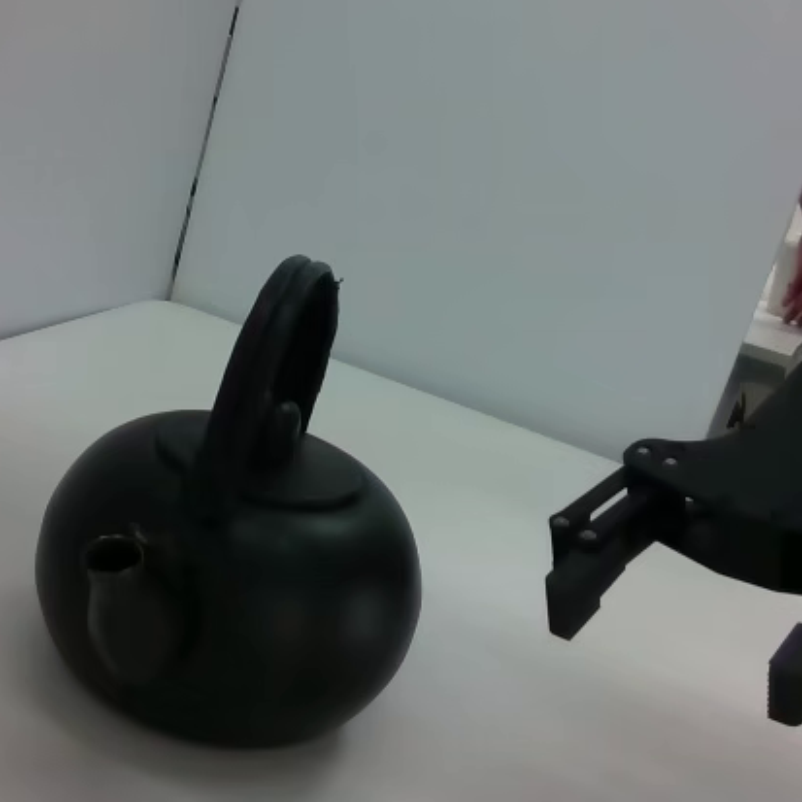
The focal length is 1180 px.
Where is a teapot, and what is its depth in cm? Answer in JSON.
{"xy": [228, 568], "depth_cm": 36.7}
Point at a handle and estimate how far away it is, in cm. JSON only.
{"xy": [276, 369], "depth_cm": 37.6}
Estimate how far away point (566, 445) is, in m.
0.810
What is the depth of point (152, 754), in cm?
38.5
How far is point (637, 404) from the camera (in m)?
0.804
